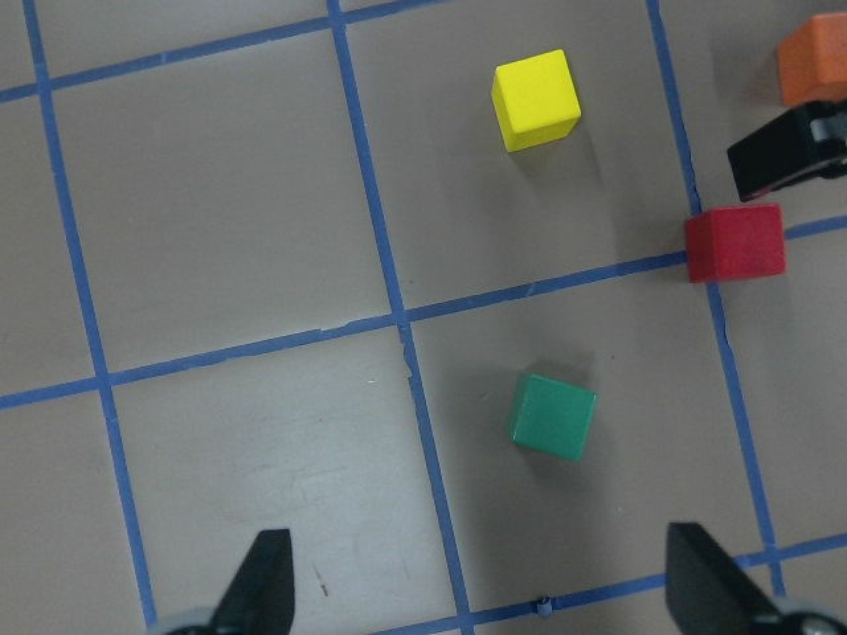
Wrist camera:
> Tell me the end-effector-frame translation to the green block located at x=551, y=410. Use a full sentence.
The TCP reaches the green block located at x=551, y=410 after a tool-frame translation of 0.071m to the right, 0.034m down and 0.260m forward.
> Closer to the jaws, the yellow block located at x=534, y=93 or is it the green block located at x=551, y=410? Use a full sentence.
If you compare the yellow block located at x=534, y=93 and the green block located at x=551, y=410, the one nearest the gripper jaws is the green block.
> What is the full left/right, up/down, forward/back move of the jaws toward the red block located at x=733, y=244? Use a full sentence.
The move that takes the tool tip to the red block located at x=733, y=244, in its own frame, is 0.196m to the right, 0.079m up and 0.274m forward.
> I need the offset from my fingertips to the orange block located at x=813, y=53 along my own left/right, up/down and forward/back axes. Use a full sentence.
The TCP reaches the orange block located at x=813, y=53 after a tool-frame translation of 0.257m to the right, 0.213m up and 0.298m forward.
